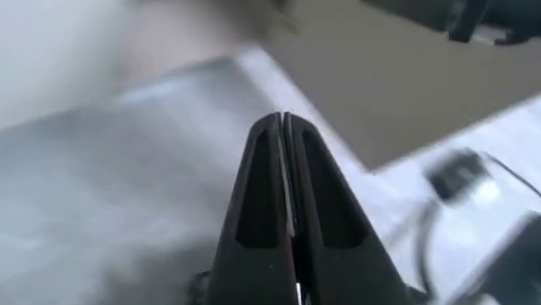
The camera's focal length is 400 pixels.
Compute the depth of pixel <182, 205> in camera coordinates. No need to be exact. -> 81 centimetres.
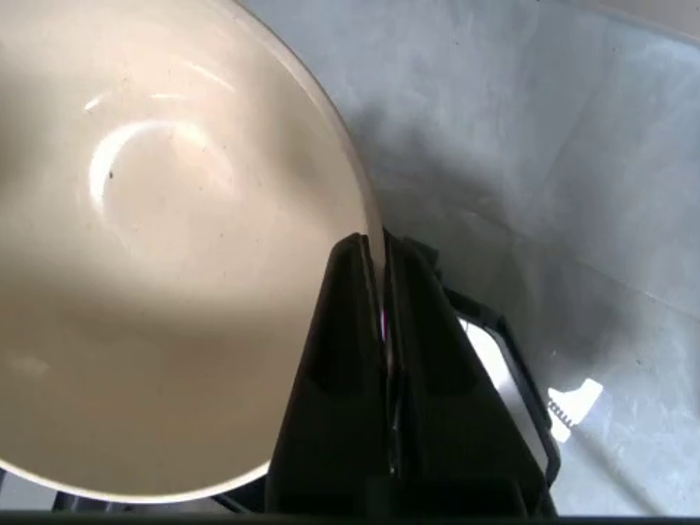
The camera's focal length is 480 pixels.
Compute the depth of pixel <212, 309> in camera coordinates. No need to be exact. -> 19 centimetres.
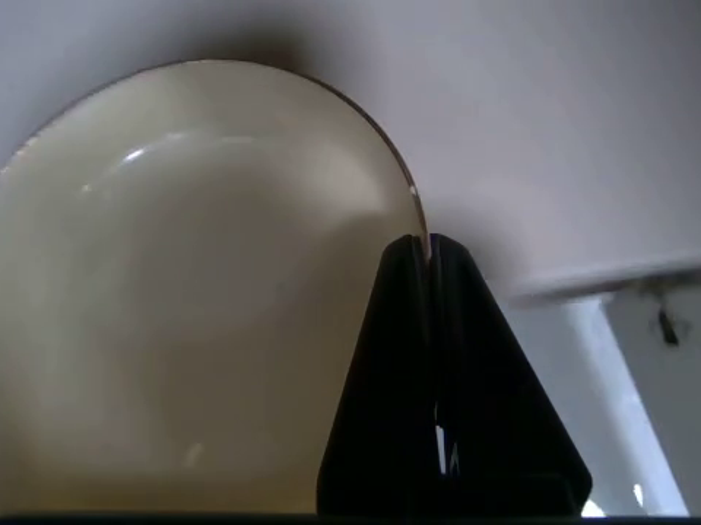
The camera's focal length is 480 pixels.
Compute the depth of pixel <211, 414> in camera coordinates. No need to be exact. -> 17 centimetres.
